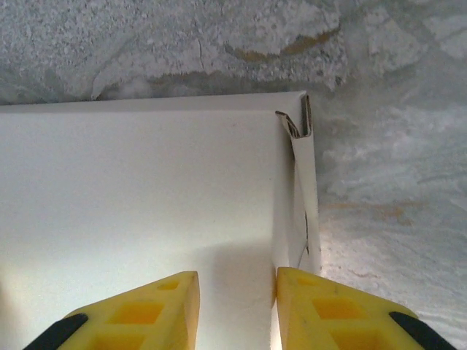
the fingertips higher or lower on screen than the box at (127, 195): lower
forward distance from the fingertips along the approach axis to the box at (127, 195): 3cm
